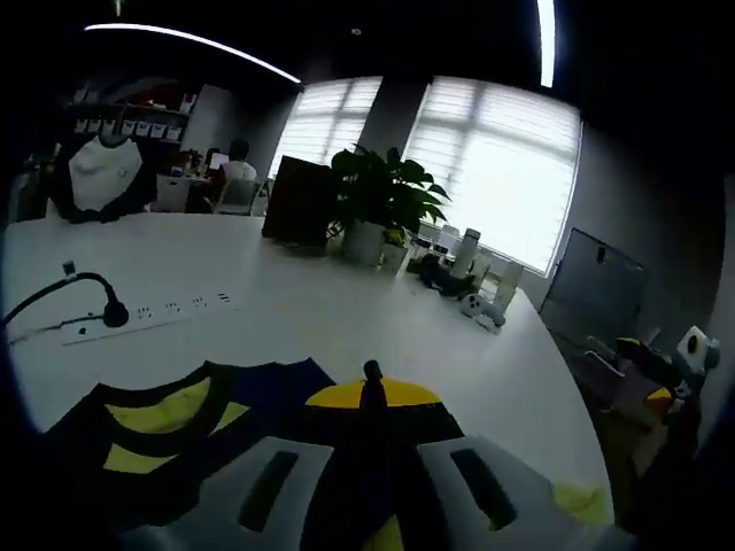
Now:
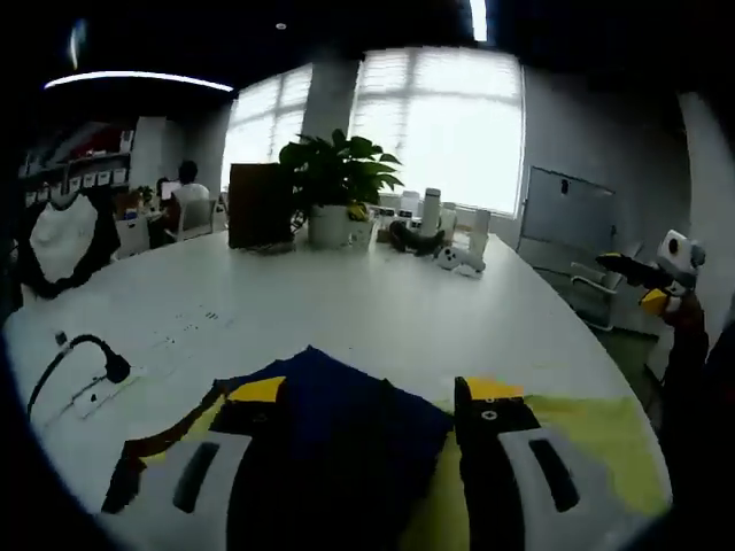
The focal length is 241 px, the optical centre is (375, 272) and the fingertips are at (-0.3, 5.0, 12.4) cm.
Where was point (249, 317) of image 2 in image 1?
[259, 310]
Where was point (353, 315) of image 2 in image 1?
[364, 340]
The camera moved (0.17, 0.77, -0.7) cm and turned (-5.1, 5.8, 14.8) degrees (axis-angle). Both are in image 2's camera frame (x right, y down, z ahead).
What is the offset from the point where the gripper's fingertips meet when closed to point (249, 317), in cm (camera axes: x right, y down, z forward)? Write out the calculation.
Match in image 1: (259, 310)
Lens distortion: too large to triangulate
Estimated depth ≈ 30.0 cm
Right of the camera ≈ -17.6 cm
Down from the camera ≈ 6.3 cm
From the fingertips = (right, down, depth) − fingertips = (-17.6, 6.3, 30.0) − (-0.3, 5.0, 12.4) = (-17.3, 1.3, 17.6) cm
Between the fingers? no
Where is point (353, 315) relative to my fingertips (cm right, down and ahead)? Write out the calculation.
Match in image 1: (364, 340)
Lens distortion: small
Without the rotation = (364, 340) rotated by (5.1, -5.8, -14.8) degrees = (355, 322)
Parallax in y = 322 − 315 = 7 px, too small to triangulate
Estimated depth ≈ 34.2 cm
Right of the camera ≈ -3.3 cm
Down from the camera ≈ 6.2 cm
From the fingertips = (right, down, depth) − fingertips = (-3.3, 6.2, 34.2) − (-0.3, 5.0, 12.4) = (-3.0, 1.2, 21.8) cm
Between the fingers? no
